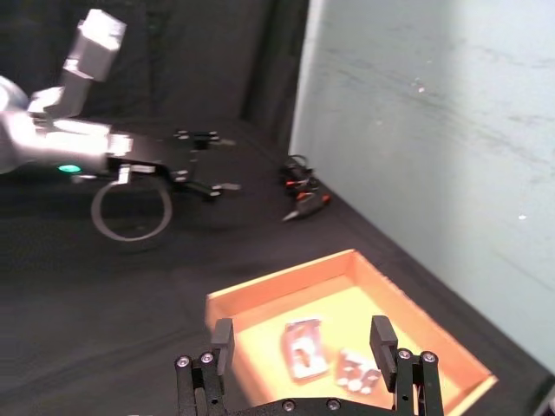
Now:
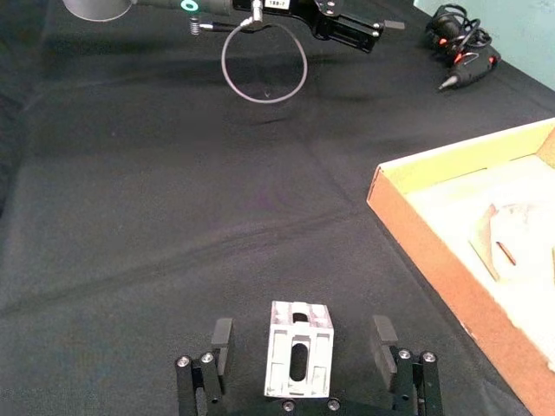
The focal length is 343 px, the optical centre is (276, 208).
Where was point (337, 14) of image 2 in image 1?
[187, 180]
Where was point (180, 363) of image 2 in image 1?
on the gripper
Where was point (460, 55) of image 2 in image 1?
[301, 194]
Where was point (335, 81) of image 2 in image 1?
[202, 214]
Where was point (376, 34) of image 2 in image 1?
[217, 193]
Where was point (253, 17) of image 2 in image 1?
[121, 181]
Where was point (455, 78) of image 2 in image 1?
[296, 212]
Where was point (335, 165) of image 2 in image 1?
[187, 290]
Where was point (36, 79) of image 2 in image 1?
out of view
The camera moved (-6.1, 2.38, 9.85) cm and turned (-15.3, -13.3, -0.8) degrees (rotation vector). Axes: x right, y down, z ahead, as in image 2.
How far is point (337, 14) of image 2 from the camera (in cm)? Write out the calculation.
In image 1: (187, 180)
Lens distortion: small
With the camera's turn undone = (187, 180) rotated by (15.3, 13.3, 0.8) degrees = (267, 85)
Disparity in y = 85 − 14 = 71 px
Pixels from centre = 85 − 208 = -123 px
Depth = (focal length × move down − pixels from centre × move ahead) / disparity = (343 × 2.38 − (-123) × 9.85) / 71 = (816.34 − (-1211.55)) / 71 = 2027.89 / 71 = 28.6 cm
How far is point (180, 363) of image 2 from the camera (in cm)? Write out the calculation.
In image 1: it moves with the camera, so can't triangulate
Depth ≈ 13.0 cm
